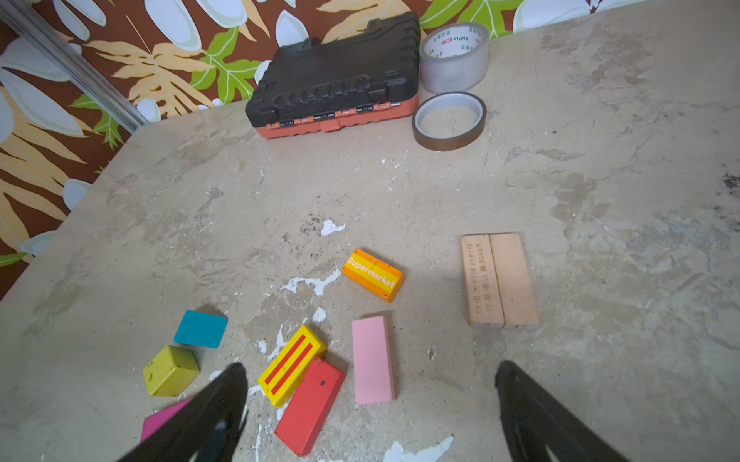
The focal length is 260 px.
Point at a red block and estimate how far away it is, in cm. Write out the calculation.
Location: (301, 422)
Opposite edges: (292, 398), (326, 416)
Apparent size = √((326 − 292)² + (416 − 398)²) = 38 px
Physical size ≈ 3.1 cm
Depth = focal length × physical size ÷ apparent size = 260 × 3.1 ÷ 38 = 21.2 cm
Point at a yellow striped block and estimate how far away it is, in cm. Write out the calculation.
Location: (278, 382)
Opposite edges: (277, 356), (302, 376)
Apparent size = √((302 − 277)² + (376 − 356)²) = 32 px
Physical size ≈ 2.9 cm
Depth = focal length × physical size ÷ apparent size = 260 × 2.9 ÷ 32 = 23.6 cm
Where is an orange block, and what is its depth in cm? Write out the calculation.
Location: (366, 270)
Opposite edges: (349, 258), (398, 289)
Apparent size = √((398 − 349)² + (289 − 258)²) = 58 px
Physical size ≈ 5.8 cm
Depth = focal length × physical size ÷ apparent size = 260 × 5.8 ÷ 58 = 26.0 cm
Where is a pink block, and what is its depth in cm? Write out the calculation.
Location: (374, 390)
Opposite edges: (353, 361), (390, 359)
Apparent size = √((390 − 353)² + (361 − 359)²) = 37 px
Physical size ≈ 3.1 cm
Depth = focal length × physical size ÷ apparent size = 260 × 3.1 ÷ 37 = 21.8 cm
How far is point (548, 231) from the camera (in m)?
0.242
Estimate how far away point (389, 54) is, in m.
0.369
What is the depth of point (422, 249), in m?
0.267
